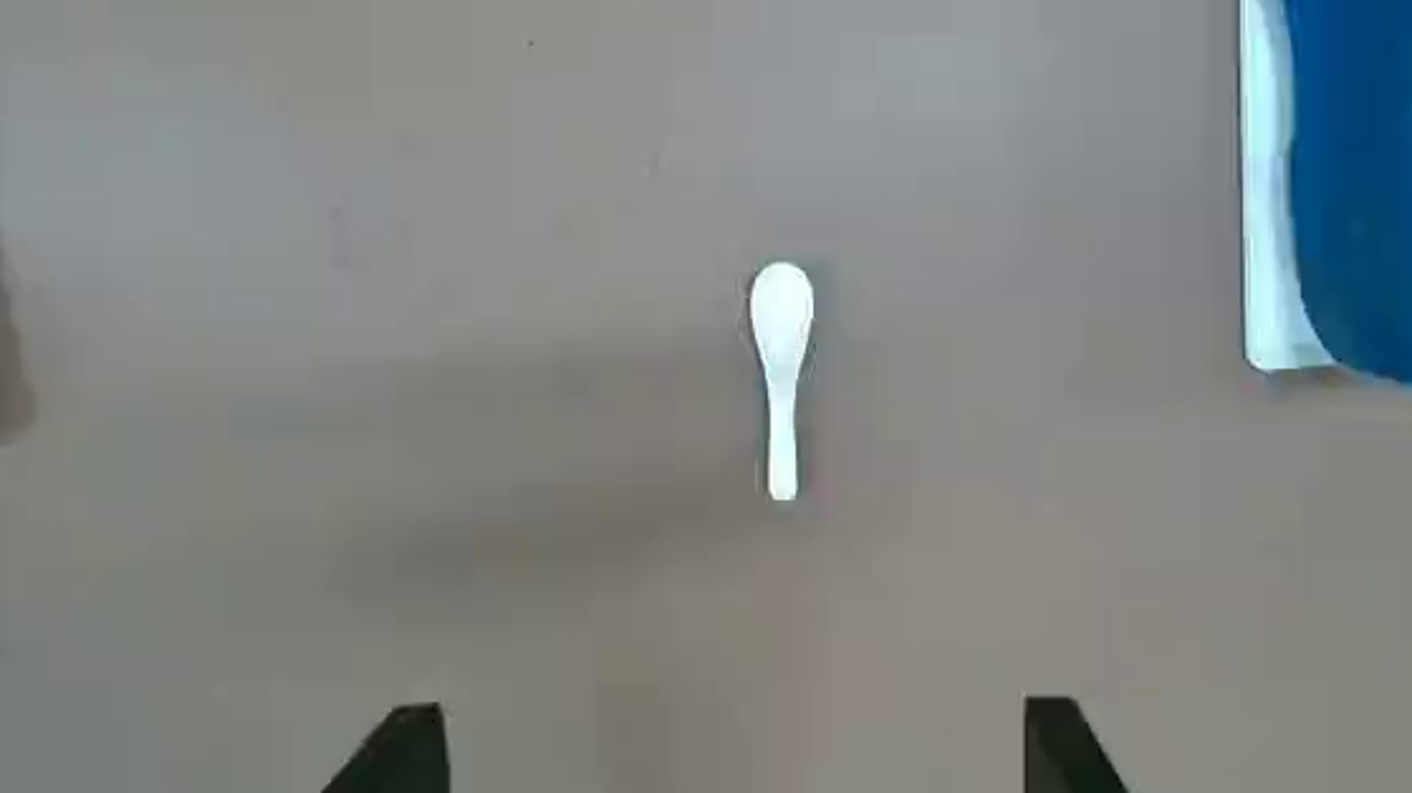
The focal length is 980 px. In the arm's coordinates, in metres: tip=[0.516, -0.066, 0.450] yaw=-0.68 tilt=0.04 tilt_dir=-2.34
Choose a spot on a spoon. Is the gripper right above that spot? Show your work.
Spoon: at (781, 380)
Going straight down, the gripper lands at: (789, 341)
Offset right in the image ≈ -0.005 m
Offset up in the image ≈ -0.024 m
Image right, in the arm's axes = (cos(yaw), sin(yaw)) = (cos(-0.68), sin(-0.68)) = (0.778, -0.629)
Image up, in the arm's axes = (-sin(yaw), cos(yaw)) = (0.629, 0.778)
Move = offset right × image right + offset up × image up = -0.005 × (0.778, -0.629) + (-0.024) × (0.629, 0.778) = (-0.019, -0.016) m
Target = tip + move = (0.516, -0.066) + (-0.019, -0.016) = (0.497, -0.082) m
Distance to move = √((-0.019)² + (-0.016)²) = 0.025 m
Lined up (within 0.02 m)? 0.025 ≥ 0.02, so no
